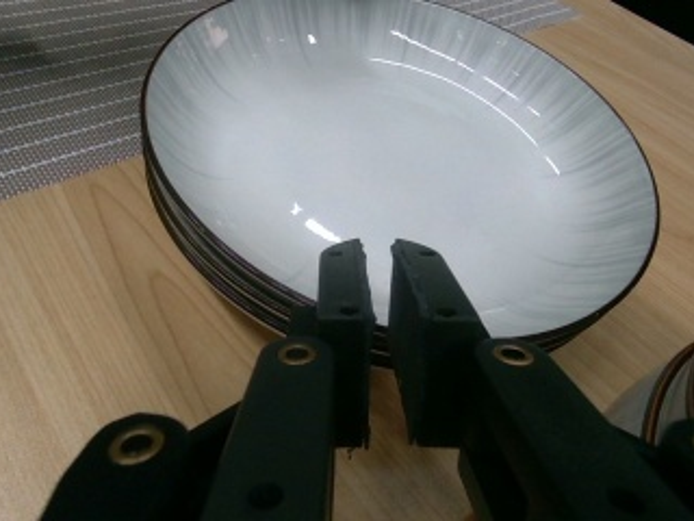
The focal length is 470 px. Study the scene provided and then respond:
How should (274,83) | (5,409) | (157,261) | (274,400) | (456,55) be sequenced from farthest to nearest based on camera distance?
(456,55)
(274,83)
(157,261)
(5,409)
(274,400)

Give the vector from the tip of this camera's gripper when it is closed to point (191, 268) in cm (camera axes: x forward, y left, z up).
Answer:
(5.4, 6.0, 0.6)

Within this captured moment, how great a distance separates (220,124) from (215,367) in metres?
0.095

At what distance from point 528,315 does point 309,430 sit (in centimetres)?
11.4

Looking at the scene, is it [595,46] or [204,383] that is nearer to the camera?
[204,383]

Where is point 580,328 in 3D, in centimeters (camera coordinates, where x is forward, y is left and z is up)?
(13.0, -6.3, -1.9)

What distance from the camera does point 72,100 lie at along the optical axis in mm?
206

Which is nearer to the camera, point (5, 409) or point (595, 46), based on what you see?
point (5, 409)

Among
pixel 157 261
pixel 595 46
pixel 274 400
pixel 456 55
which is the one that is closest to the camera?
pixel 274 400

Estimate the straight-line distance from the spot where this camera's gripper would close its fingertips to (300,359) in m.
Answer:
0.042

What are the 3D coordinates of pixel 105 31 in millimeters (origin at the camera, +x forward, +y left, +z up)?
(244, 129, 122)

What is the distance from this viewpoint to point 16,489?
4.55 inches

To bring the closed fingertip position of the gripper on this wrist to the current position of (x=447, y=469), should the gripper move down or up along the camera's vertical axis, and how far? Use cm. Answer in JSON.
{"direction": "down", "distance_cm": 5.5}

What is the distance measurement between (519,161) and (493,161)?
1.1 centimetres

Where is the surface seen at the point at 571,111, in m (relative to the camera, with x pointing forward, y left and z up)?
(0.214, -0.100, 0.067)

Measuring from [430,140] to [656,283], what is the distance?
11.9 cm

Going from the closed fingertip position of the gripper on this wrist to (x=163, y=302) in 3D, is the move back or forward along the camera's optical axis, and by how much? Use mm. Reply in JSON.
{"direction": "forward", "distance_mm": 43}

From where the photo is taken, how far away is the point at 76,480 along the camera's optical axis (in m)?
0.052

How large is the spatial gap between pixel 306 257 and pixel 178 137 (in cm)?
6.2

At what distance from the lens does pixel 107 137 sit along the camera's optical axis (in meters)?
0.197

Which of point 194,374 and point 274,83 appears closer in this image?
point 194,374

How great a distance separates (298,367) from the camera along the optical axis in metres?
0.069

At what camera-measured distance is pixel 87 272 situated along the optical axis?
0.156m

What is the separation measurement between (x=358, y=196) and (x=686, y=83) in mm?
310

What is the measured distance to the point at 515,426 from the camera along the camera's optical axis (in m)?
0.061

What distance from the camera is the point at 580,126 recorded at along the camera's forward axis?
21.1 centimetres

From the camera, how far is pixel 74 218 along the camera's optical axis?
169mm
